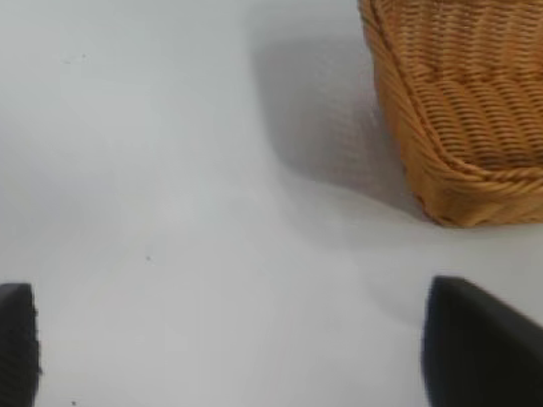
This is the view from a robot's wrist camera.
Please verify whether the lens is less than 90cm from the spot at <395, 31>.
A) Yes
B) No
=> A
Now determine: the spot at <499, 382> or the spot at <55, 158>, which is farther from the camera?
A) the spot at <55, 158>
B) the spot at <499, 382>
=> A
If I'm looking through this camera, how far away is the spot at <402, 345>?
A) 40.8cm
B) 25.4cm
=> A
Depth of the spot at <43, 100> from the viewer?
A) 126.8cm
B) 78.9cm
C) 49.1cm
=> C
